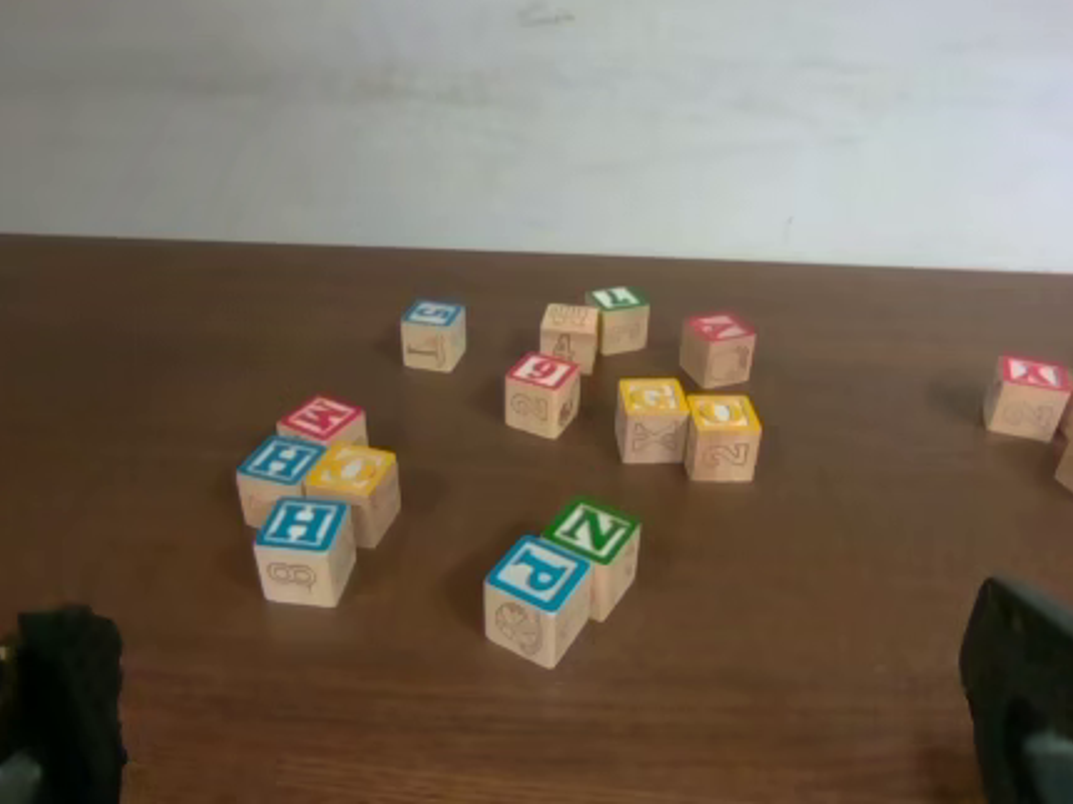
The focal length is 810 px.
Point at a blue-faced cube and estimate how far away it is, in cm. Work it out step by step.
Location: (307, 531)
Edge pixels: (304, 499), (304, 603)
Apparent size = 603 − 499 = 104 px
True size ≈ 4.0 cm
Distance = focal length × true size ÷ apparent size = 810 × 4.0 ÷ 104 = 31.2 cm
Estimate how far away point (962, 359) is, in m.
0.487
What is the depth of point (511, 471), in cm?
39.3
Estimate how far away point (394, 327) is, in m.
0.521
